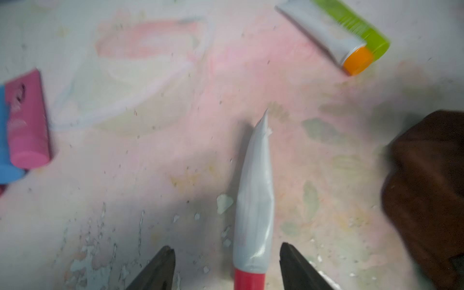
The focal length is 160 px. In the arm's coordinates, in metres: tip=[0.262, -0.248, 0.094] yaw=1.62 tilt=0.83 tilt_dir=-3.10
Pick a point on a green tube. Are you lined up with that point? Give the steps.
Green tube: pixel (355, 24)
Spot straight below the gripper: (228, 231)
Gap right in the picture ≈ 0.177 m
Gap up in the picture ≈ 0.247 m
Picture right, in the arm's axes = (cos(yaw), sin(yaw)) = (cos(1.62), sin(1.62)) = (-0.049, 0.999)
Picture up, in the arm's axes = (-sin(yaw), cos(yaw)) = (-0.999, -0.049)
Move = gap right × picture right + gap up × picture up = 0.177 × (-0.049, 0.999) + 0.247 × (-0.999, -0.049) = (-0.255, 0.165) m
Goal = tip + move = (0.262, -0.248) + (-0.255, 0.165) = (0.007, -0.083) m
Distance to move = √((-0.255)² + 0.165²) = 0.304 m
Lined up (within 0.02 m)? 0.304 ≥ 0.02, so no
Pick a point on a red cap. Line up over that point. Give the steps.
Red cap: pixel (247, 281)
Spot straight below the gripper: (228, 231)
Gap right in the picture ≈ 0.015 m
Gap up in the picture ≈ -0.034 m
Picture right, in the arm's axes = (cos(yaw), sin(yaw)) = (cos(1.62), sin(1.62)) = (-0.049, 0.999)
Picture up, in the arm's axes = (-sin(yaw), cos(yaw)) = (-0.999, -0.049)
Move = gap right × picture right + gap up × picture up = 0.015 × (-0.049, 0.999) + (-0.034) × (-0.999, -0.049) = (0.033, 0.017) m
Goal = tip + move = (0.262, -0.248) + (0.033, 0.017) = (0.295, -0.231) m
Distance to move = √(0.033² + 0.017²) = 0.037 m
Lined up already (within 0.02 m)? 0.037 ≥ 0.02, so no
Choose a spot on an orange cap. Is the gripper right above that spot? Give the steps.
Orange cap: pixel (360, 59)
Spot straight below the gripper: (228, 231)
Gap right in the picture ≈ 0.169 m
Gap up in the picture ≈ 0.188 m
Picture right, in the arm's axes = (cos(yaw), sin(yaw)) = (cos(1.62), sin(1.62)) = (-0.049, 0.999)
Picture up, in the arm's axes = (-sin(yaw), cos(yaw)) = (-0.999, -0.049)
Move = gap right × picture right + gap up × picture up = 0.169 × (-0.049, 0.999) + 0.188 × (-0.999, -0.049) = (-0.196, 0.160) m
Goal = tip + move = (0.262, -0.248) + (-0.196, 0.160) = (0.066, -0.088) m
Distance to move = √((-0.196)² + 0.160²) = 0.253 m
Lined up (within 0.02 m)? 0.253 ≥ 0.02, so no
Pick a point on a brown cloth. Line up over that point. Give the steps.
Brown cloth: pixel (416, 215)
Spot straight below the gripper: (228, 231)
Gap right in the picture ≈ 0.184 m
Gap up in the picture ≈ 0.013 m
Picture right, in the arm's axes = (cos(yaw), sin(yaw)) = (cos(1.62), sin(1.62)) = (-0.049, 0.999)
Picture up, in the arm's axes = (-sin(yaw), cos(yaw)) = (-0.999, -0.049)
Move = gap right × picture right + gap up × picture up = 0.184 × (-0.049, 0.999) + 0.013 × (-0.999, -0.049) = (-0.022, 0.183) m
Goal = tip + move = (0.262, -0.248) + (-0.022, 0.183) = (0.240, -0.065) m
Distance to move = √((-0.022)² + 0.183²) = 0.184 m
Lined up already (within 0.02 m)? 0.184 ≥ 0.02, so no
